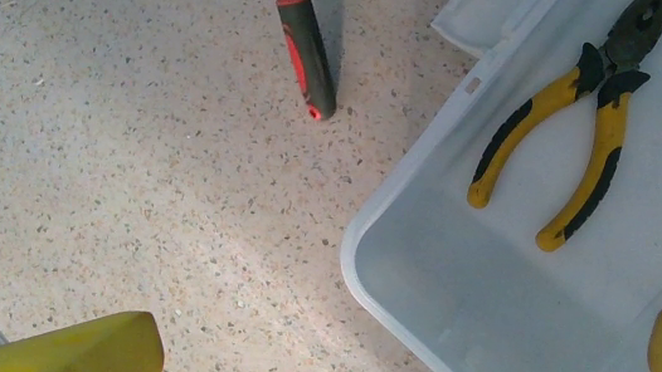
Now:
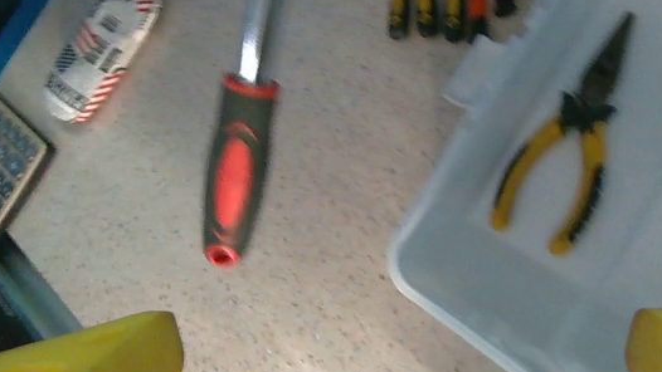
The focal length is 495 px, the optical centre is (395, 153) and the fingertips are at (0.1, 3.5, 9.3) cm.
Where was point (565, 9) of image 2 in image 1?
out of view
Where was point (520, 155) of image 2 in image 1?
[520, 117]
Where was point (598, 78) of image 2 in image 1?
[635, 32]
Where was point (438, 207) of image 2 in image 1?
[417, 179]
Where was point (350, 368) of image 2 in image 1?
[278, 345]
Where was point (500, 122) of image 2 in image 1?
[507, 76]
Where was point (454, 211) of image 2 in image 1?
[430, 182]
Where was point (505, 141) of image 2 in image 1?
[506, 95]
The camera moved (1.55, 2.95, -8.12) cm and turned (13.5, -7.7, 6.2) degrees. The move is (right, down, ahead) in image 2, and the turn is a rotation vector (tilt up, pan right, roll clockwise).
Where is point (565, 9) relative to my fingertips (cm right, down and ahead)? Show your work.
Same point in image 1: out of view, so can't triangulate
Depth by eye ≈ 28.5 cm
Right of the camera ≈ 9.9 cm
Down from the camera ≈ -8.4 cm
From the fingertips = (right, down, depth) - fingertips = (9.9, -8.4, 28.5) - (0.1, 3.5, 9.3) = (9.8, -11.9, 19.2) cm
Between the fingers? no
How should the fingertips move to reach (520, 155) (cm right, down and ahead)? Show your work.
Same point in image 1: (520, 117)
Lens distortion: small
Without the rotation = (520, 117) rotated by (-13.5, 7.7, -6.2) degrees = (597, 217)
Shift in x = 597 - 520 = 77 px
Pixels from centre = 597 - 395 = 202 px
Depth = (focal length * move right - pixels from centre * move ahead) / shift = (495 * 1.55 - 202 * (-8.12)) / 77 = (767.25 - (-1640.24)) / 77 = 2407.49 / 77 = 31.3 cm
Right of the camera = (x - centre x) * depth / focal length = (520 - 395) * 31.3 / 495 = 7.9 cm
Down from the camera = (y - centre y) * depth / focal length = (155 - 153) * 31.3 / 495 = 0.1 cm
From the fingertips = (right, down, depth) - fingertips = (7.9, 0.1, 31.3) - (0.1, 3.5, 9.3) = (7.8, -3.4, 22.0) cm
Between the fingers? no
